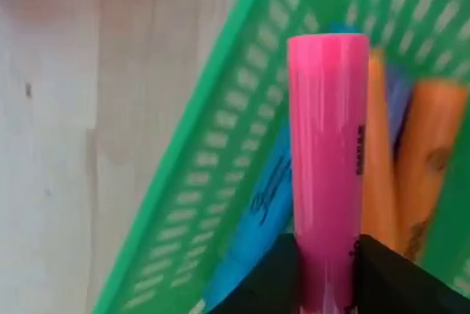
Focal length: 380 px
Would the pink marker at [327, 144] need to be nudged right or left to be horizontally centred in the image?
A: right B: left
B
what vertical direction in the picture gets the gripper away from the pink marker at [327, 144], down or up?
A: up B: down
B
